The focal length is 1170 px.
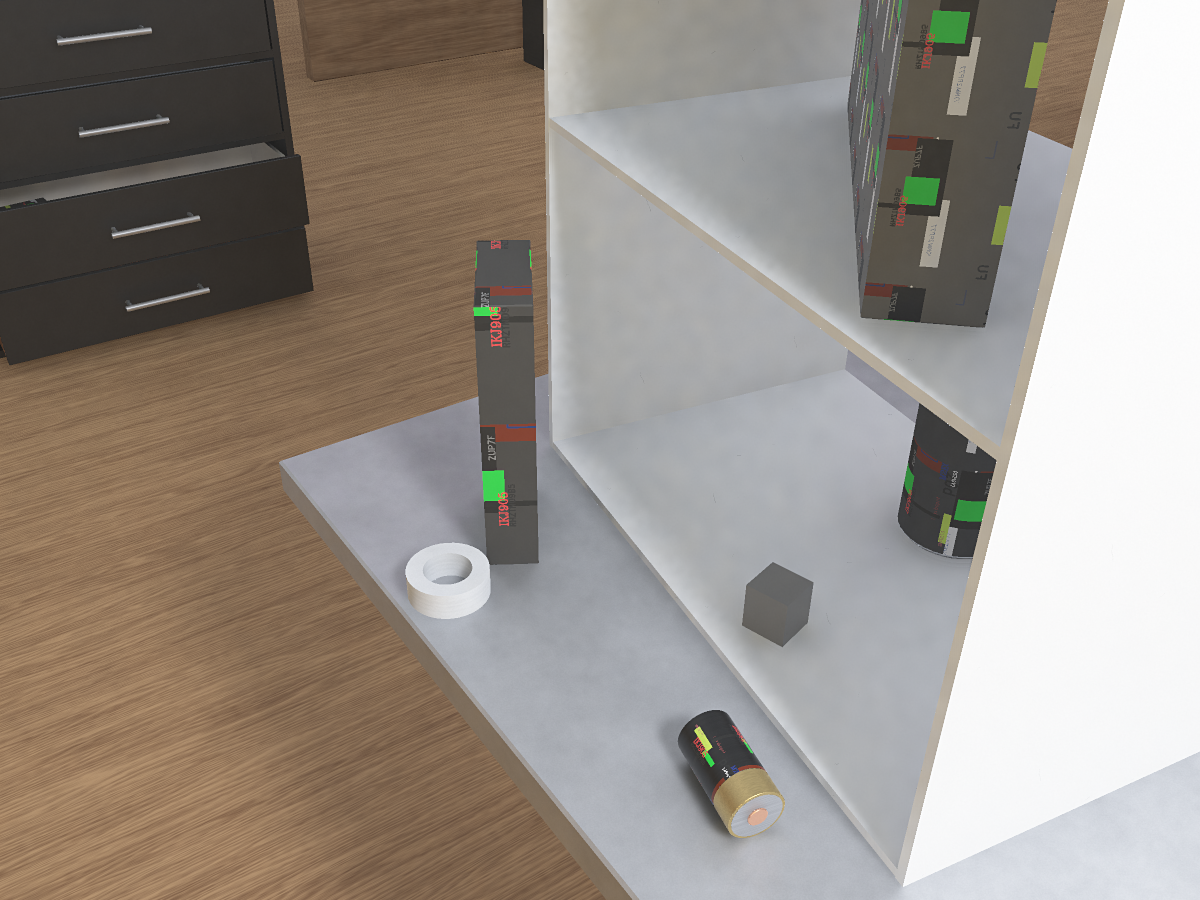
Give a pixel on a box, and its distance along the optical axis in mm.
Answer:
(507,399), 717 mm

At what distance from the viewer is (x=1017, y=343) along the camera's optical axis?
513mm

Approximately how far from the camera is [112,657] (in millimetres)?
1559

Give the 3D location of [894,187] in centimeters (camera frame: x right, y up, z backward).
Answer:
(12.5, 11.1, -49.6)

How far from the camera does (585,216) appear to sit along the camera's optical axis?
2.672 feet

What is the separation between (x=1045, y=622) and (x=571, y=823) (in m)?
0.26

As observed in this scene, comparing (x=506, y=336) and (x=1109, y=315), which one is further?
(x=506, y=336)

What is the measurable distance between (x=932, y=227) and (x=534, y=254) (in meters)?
2.19

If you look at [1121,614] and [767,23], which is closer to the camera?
[1121,614]

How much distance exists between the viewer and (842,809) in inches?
24.50

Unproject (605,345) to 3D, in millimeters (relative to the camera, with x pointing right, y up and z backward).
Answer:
(4, 79, -880)

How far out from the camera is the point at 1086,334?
422 mm

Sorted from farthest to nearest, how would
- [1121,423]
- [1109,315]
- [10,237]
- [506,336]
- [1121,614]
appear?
[10,237] > [506,336] > [1121,614] > [1121,423] > [1109,315]

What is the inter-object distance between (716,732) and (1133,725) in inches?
8.47

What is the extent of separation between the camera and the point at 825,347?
3.223 feet

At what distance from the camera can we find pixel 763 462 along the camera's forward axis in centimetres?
88.5

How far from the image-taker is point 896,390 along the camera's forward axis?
989mm

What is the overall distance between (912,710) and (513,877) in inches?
29.12
